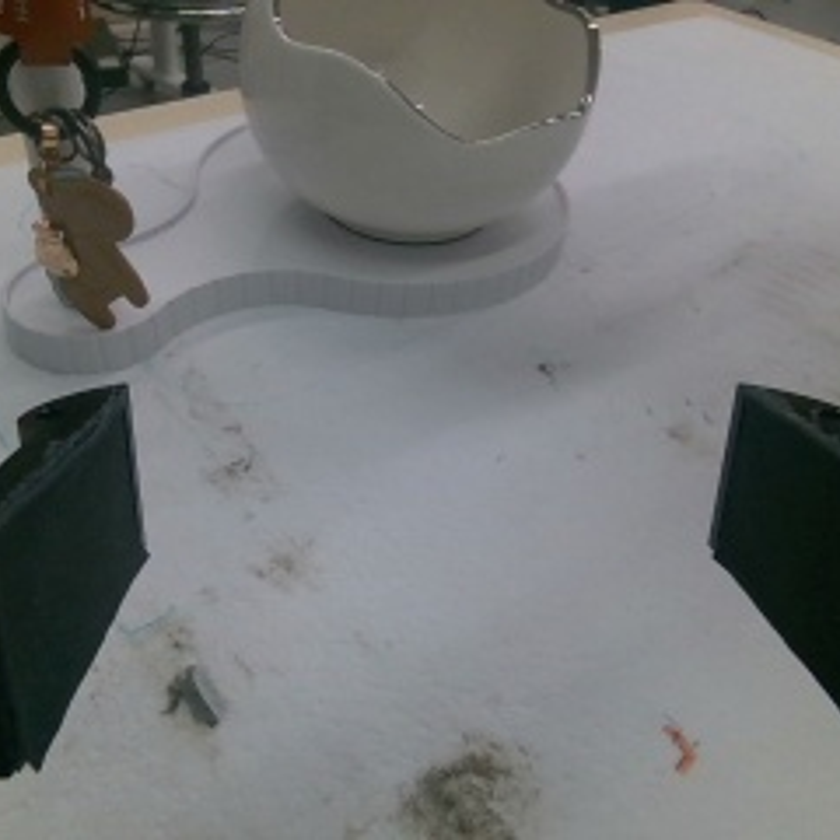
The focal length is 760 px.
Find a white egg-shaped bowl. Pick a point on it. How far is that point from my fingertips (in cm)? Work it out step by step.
Where the fingertips would meet: at (425, 470), depth ≈ 11.4 cm
White egg-shaped bowl: at (362, 99), depth ≈ 24.5 cm
Ahead = object depth − fingertip depth = 24.5 − 11.4 = 13.1 cm
Right of the fingertips ≈ -0.9 cm
Down from the fingertips ≈ -11.1 cm
Distance = √(ahead² + right² + down²) = √(13.1² + (-0.9)² + (-11.1)²) = 17.2 cm
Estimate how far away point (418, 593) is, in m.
0.206
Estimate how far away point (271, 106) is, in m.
0.266
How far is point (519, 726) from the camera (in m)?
0.180
